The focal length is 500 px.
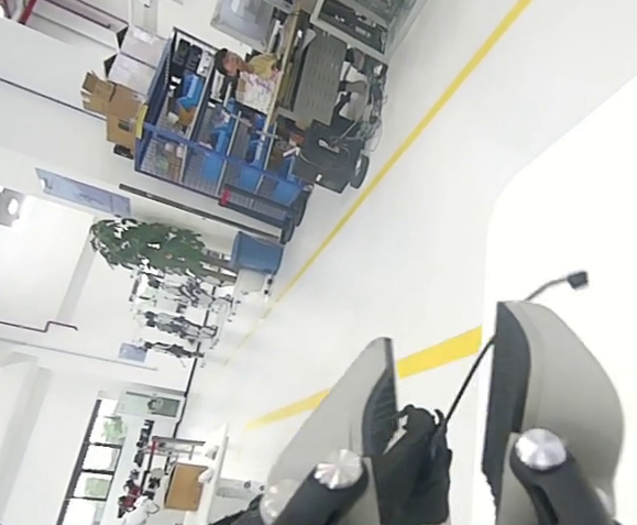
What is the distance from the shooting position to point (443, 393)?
173.7cm

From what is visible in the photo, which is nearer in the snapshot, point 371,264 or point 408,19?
point 371,264

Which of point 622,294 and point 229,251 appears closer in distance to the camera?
point 622,294

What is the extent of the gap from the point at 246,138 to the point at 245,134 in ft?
0.115

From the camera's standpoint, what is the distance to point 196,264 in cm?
583.2

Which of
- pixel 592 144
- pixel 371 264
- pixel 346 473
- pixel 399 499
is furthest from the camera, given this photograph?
pixel 371 264

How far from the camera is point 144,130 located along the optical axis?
498.7 centimetres

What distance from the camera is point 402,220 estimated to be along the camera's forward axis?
273.9 cm

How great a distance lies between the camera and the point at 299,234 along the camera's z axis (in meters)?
5.196

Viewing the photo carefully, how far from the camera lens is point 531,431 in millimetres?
80

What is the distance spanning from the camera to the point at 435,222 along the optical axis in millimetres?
2310

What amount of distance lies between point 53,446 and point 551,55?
256.33 inches

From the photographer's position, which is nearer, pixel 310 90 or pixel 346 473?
pixel 346 473

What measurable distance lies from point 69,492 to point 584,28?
257.48 inches

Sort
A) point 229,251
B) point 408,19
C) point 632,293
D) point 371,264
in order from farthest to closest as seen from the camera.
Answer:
1. point 229,251
2. point 408,19
3. point 371,264
4. point 632,293

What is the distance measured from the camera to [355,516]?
78 mm

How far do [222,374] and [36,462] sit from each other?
2.170 m

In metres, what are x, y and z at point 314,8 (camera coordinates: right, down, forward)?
(0.040, -1.736, 3.851)

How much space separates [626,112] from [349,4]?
3.968 metres

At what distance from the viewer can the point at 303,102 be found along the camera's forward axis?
406.4 cm

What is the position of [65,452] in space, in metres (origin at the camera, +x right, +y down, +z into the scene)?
(-2.809, 2.258, 6.189)

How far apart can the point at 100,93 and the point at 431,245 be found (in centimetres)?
378.2

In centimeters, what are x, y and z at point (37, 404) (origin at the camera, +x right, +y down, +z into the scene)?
(-311.3, 171.8, 636.8)
